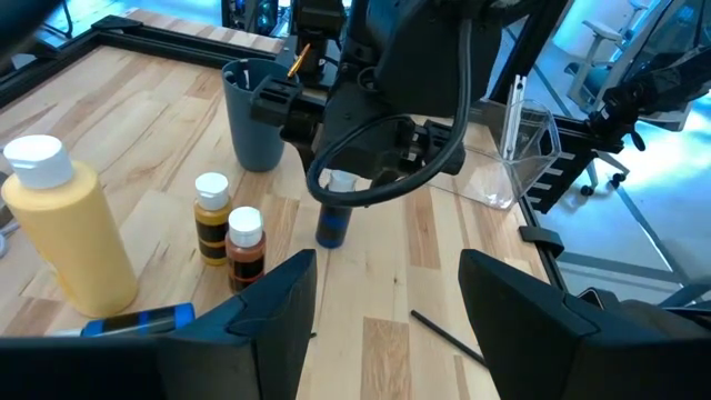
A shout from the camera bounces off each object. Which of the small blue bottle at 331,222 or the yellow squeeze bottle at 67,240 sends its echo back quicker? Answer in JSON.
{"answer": "the yellow squeeze bottle"}
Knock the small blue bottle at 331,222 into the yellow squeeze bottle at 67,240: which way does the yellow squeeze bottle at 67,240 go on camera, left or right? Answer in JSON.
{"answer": "left"}
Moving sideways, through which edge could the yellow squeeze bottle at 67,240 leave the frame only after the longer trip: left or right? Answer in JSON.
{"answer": "right"}
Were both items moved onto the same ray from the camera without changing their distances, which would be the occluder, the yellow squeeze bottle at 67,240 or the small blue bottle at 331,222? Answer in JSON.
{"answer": "the yellow squeeze bottle"}
